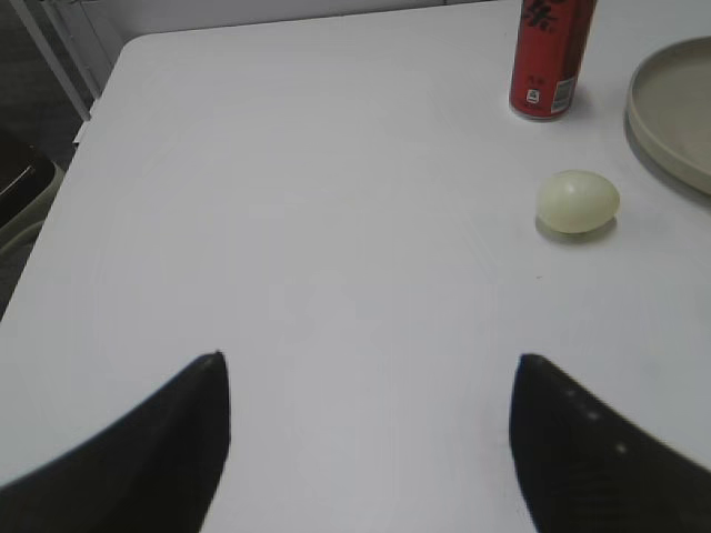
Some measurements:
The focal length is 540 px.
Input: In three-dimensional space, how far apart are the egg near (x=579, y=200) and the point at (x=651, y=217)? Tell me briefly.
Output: Close to 0.068 metres.
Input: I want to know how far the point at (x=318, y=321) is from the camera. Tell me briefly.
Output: Roughly 0.372 metres.
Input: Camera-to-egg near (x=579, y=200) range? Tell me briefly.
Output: Roughly 0.383 metres from the viewpoint.
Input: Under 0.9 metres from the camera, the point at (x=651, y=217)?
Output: yes
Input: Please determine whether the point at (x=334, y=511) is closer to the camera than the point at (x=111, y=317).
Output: yes
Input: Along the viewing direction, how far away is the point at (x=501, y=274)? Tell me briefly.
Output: It's 0.384 metres away.
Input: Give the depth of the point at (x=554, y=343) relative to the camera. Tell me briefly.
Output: Looks like 0.348 metres.
